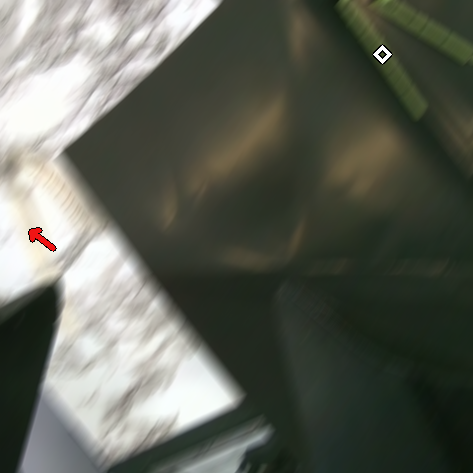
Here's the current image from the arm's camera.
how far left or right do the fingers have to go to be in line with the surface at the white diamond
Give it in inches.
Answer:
right 6.0
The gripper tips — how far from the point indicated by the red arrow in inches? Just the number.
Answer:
11.3
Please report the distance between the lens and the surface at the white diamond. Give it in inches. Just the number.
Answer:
11.0
